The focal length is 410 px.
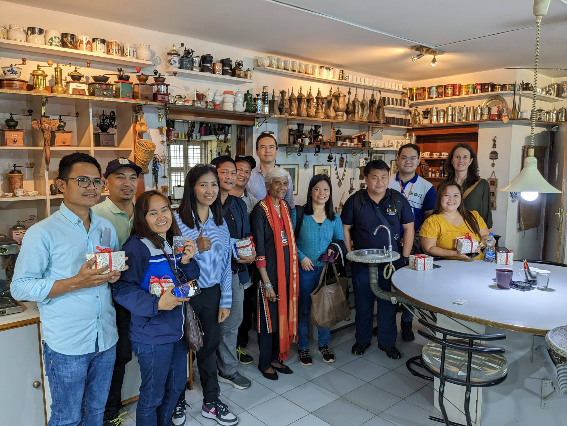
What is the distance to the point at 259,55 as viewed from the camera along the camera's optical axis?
16.6ft

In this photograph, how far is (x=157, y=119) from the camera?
14.1ft

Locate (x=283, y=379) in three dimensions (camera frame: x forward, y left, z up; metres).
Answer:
(3.13, 0.00, -1.26)

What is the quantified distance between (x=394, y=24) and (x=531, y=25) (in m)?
1.30

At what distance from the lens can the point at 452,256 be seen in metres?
3.22

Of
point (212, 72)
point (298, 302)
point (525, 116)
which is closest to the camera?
point (298, 302)

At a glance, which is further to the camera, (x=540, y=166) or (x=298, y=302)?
(x=540, y=166)

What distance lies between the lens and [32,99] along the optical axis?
3531 millimetres

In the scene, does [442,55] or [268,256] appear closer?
[268,256]

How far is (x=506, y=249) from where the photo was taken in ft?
10.4

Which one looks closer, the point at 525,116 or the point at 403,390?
the point at 403,390

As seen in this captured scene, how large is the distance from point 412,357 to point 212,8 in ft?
11.2

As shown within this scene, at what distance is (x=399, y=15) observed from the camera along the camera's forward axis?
144 inches

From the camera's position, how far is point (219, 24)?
3971 millimetres

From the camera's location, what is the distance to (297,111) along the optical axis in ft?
17.5

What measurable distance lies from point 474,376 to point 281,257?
1446 millimetres

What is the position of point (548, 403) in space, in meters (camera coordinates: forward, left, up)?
(2.37, -1.52, -1.10)

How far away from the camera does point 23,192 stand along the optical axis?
340 centimetres

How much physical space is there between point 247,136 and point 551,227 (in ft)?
17.0

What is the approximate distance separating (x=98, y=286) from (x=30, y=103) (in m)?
2.49

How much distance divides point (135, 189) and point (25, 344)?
1023 mm

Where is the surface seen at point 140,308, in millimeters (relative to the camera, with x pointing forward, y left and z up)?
(1929, 670, -447)

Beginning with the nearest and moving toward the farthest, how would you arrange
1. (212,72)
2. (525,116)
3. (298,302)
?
1. (298,302)
2. (212,72)
3. (525,116)
